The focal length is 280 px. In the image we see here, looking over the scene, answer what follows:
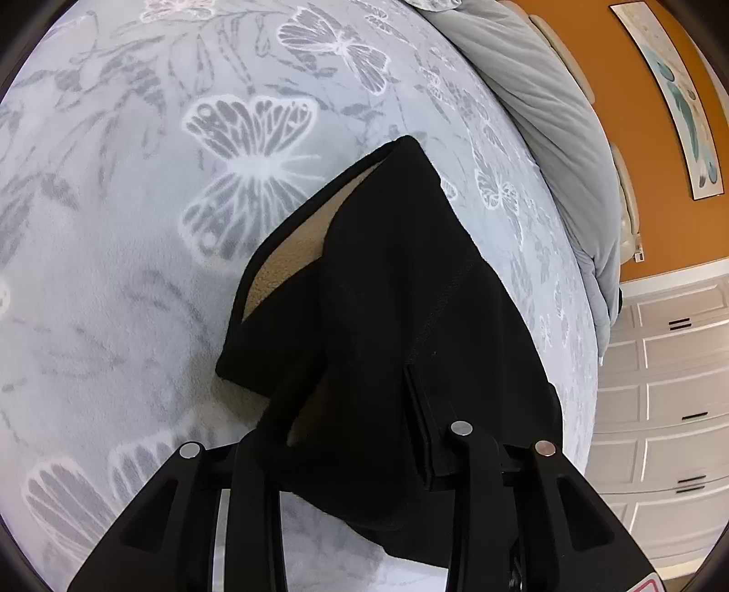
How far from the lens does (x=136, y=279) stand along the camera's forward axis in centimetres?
7.7

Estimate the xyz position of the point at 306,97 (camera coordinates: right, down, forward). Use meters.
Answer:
(-0.037, -0.131, 0.139)

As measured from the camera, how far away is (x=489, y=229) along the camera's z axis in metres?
0.266

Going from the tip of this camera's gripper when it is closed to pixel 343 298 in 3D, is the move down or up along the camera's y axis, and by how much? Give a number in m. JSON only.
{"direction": "up", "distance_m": 0.038}

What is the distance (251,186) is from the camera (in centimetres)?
11.2

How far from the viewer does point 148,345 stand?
7.8 cm

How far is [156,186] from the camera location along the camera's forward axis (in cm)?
8.3

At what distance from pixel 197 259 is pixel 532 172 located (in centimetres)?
73.3

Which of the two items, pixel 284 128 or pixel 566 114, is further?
pixel 566 114

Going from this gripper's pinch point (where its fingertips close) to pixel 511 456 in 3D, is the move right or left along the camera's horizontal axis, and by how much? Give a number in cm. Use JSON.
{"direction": "right", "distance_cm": 4.4}

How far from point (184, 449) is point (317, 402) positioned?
0.048 metres

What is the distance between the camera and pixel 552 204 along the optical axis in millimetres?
661

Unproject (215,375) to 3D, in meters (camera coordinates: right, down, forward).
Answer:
(-0.056, 0.026, 0.093)

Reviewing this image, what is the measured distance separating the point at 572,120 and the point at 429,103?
59.4cm

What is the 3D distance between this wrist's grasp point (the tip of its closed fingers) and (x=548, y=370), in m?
0.343

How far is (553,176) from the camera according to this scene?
633mm

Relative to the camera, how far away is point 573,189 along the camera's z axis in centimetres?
61.7

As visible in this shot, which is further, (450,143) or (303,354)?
(450,143)

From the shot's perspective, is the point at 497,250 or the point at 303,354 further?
the point at 497,250

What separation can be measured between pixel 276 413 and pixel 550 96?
85.5 centimetres

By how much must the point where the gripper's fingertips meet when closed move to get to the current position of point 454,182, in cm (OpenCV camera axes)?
(8.1, -14.9, 10.4)

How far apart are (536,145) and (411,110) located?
64.8 cm

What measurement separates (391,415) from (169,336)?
83mm

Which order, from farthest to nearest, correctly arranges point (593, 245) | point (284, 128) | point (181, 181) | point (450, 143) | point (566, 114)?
point (593, 245)
point (566, 114)
point (450, 143)
point (284, 128)
point (181, 181)

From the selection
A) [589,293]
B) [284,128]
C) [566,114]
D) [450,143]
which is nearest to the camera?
[284,128]

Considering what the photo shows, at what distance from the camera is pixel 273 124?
0.122 meters

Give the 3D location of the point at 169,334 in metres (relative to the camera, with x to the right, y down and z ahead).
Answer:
(-0.071, 0.010, 0.083)
